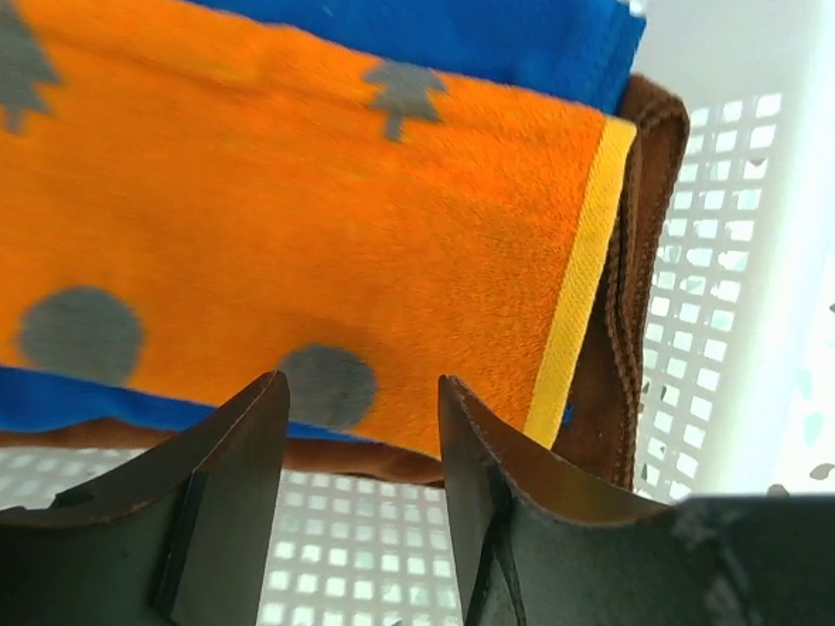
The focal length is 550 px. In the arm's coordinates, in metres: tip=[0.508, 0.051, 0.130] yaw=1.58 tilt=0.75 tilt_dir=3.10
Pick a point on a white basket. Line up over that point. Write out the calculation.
White basket: at (739, 40)
Spot straight below the gripper: (359, 355)
Gap right in the picture ~ 0.121 m
Gap up in the picture ~ 0.103 m
Picture right, in the arm's axes = (cos(yaw), sin(yaw)) = (cos(1.58), sin(1.58)) = (-0.009, 1.000)
Picture up, in the arm's axes = (-sin(yaw), cos(yaw)) = (-1.000, -0.009)
Move = gap right * picture right + gap up * picture up = 0.121 * (-0.009, 1.000) + 0.103 * (-1.000, -0.009) = (-0.104, 0.120) m
Goal = tip + move = (0.508, 0.051) + (-0.104, 0.120) = (0.404, 0.171) m
Distance to move = sqrt((-0.104)**2 + 0.120**2) = 0.159 m
Lined up already (within 0.02 m)? 0.159 >= 0.02, so no
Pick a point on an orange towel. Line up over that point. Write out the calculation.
Orange towel: at (188, 200)
Spot straight below the gripper: (359, 355)
Gap right in the picture ~ -0.054 m
Gap up in the picture ~ 0.050 m
Picture right, in the arm's axes = (cos(yaw), sin(yaw)) = (cos(1.58), sin(1.58)) = (-0.009, 1.000)
Picture up, in the arm's axes = (-sin(yaw), cos(yaw)) = (-1.000, -0.009)
Move = gap right * picture right + gap up * picture up = -0.054 * (-0.009, 1.000) + 0.050 * (-1.000, -0.009) = (-0.050, -0.054) m
Goal = tip + move = (0.508, 0.051) + (-0.050, -0.054) = (0.458, -0.003) m
Distance to move = sqrt((-0.050)**2 + (-0.054)**2) = 0.074 m
Lined up already (within 0.02 m)? 0.074 >= 0.02, so no
